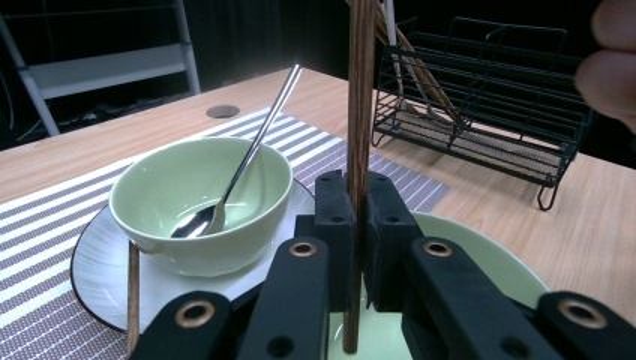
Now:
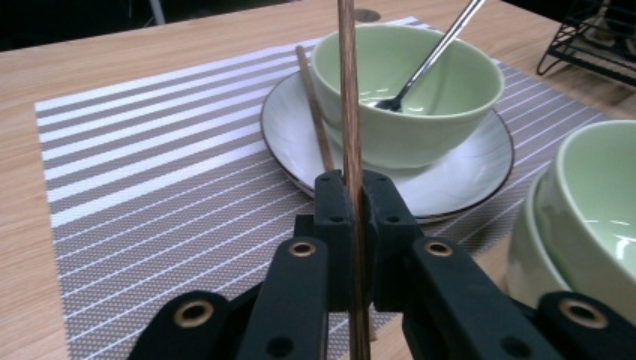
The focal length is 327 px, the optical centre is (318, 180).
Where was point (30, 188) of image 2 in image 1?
out of view
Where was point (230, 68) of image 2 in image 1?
[71, 189]
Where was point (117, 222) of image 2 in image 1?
out of view
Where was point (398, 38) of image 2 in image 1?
[215, 148]
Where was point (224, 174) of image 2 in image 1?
[35, 319]
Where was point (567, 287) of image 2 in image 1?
out of view
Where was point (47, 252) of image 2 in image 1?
out of view
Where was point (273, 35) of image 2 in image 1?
[127, 145]
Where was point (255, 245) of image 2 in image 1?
out of view
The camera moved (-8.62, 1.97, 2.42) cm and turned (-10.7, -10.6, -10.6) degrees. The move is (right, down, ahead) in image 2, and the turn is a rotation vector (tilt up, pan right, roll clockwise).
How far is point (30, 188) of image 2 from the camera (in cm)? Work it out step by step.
In image 1: out of view, so can't triangulate
Depth ≈ 21.5 cm
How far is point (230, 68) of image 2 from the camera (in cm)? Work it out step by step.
In image 1: (71, 189)
Lens distortion: small
Without the rotation = (71, 189) rotated by (10.7, 10.6, 10.6) degrees = (158, 93)
Parallax in x = 158 - 230 = -72 px
Pixels from centre = 158 - 318 = -160 px
Depth = (focal length × move right - pixels from centre × move ahead) / parallax = (327 × (-8.62) - (-160) × 2.42) / (-72) = (-2818.74 - (-387.2)) / (-72) = -2431.54 / (-72) = 33.8 cm
